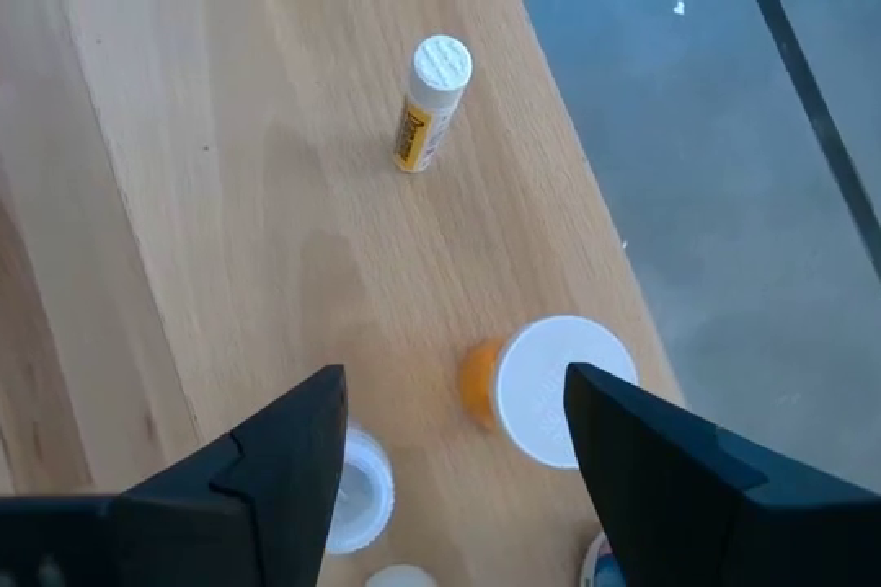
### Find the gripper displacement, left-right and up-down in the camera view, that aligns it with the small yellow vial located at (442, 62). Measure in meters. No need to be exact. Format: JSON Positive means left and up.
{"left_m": 0.00, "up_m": 0.07}

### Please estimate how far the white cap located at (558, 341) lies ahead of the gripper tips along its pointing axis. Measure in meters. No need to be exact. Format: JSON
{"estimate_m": 0.05}

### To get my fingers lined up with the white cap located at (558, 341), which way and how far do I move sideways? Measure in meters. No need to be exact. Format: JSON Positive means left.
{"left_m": -0.03}

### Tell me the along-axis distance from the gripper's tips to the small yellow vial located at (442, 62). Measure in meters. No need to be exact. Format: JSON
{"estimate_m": 0.08}

